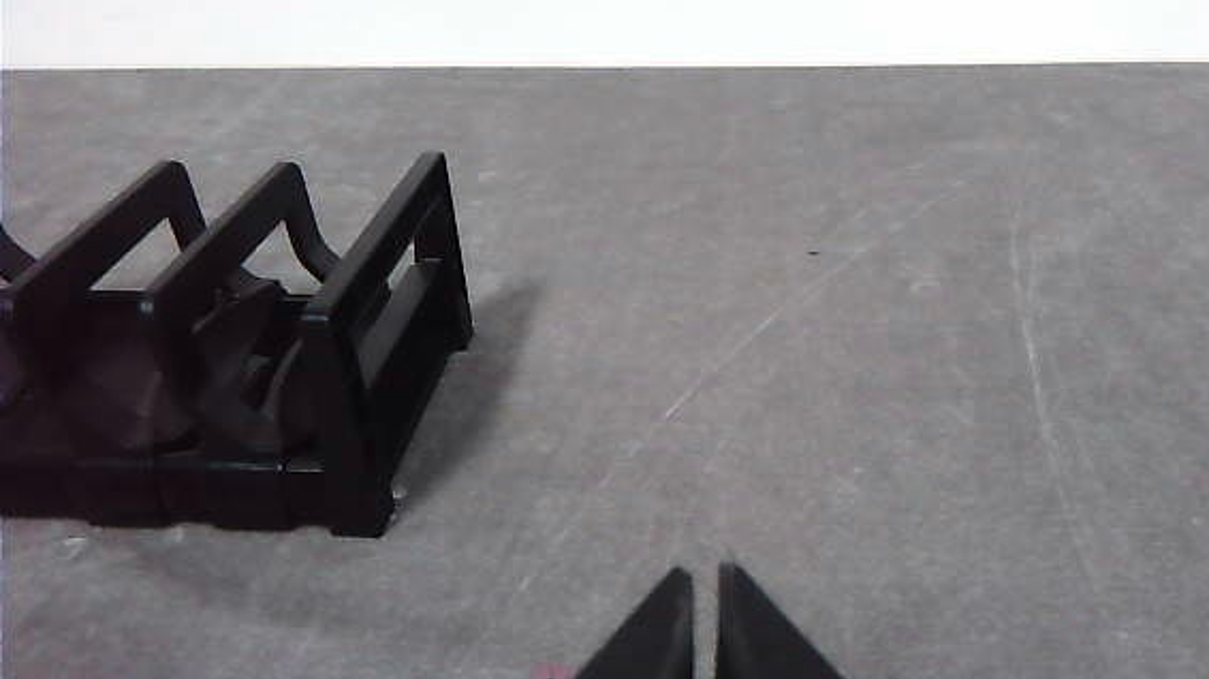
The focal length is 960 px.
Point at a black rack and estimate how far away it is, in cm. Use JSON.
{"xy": [210, 393], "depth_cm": 28.4}
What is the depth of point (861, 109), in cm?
61.5
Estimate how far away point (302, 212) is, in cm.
34.7
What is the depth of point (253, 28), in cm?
66.2
